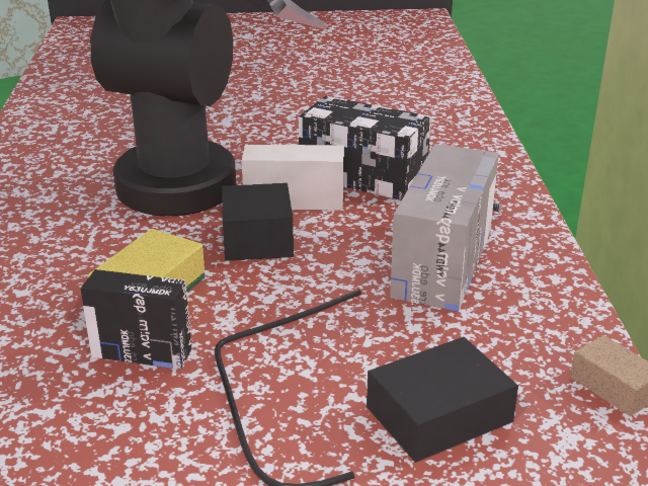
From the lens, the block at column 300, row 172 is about 1022 mm away.
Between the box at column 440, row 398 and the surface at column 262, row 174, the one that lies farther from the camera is the surface at column 262, row 174.
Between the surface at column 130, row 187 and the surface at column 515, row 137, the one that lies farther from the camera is the surface at column 515, row 137.
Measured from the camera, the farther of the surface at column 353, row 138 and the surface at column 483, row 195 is the surface at column 353, row 138.
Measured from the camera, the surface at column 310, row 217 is 1032 mm away.
